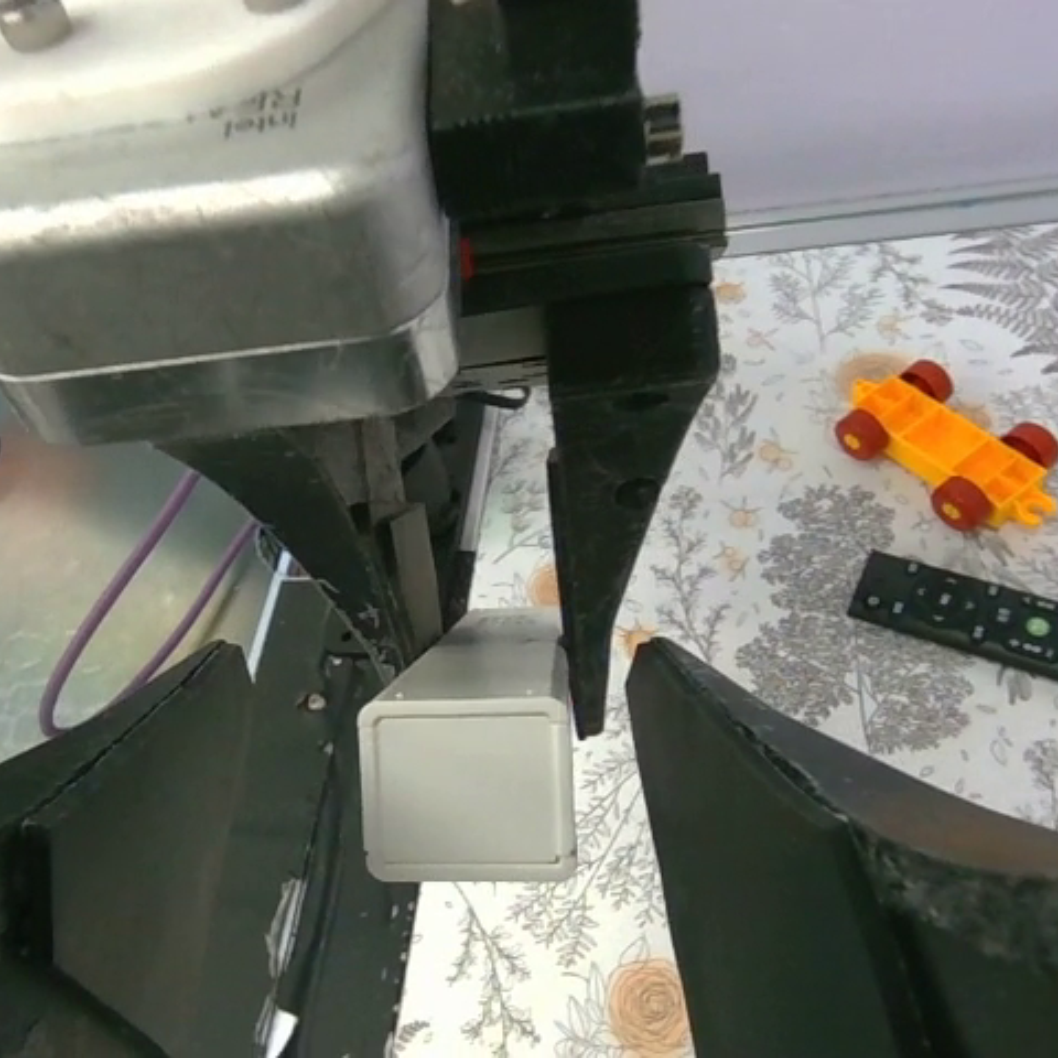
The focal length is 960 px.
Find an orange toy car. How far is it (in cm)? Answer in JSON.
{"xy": [981, 468], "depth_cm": 47.5}
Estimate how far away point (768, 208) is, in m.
0.698
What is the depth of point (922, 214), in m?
0.635
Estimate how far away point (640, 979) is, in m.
0.413
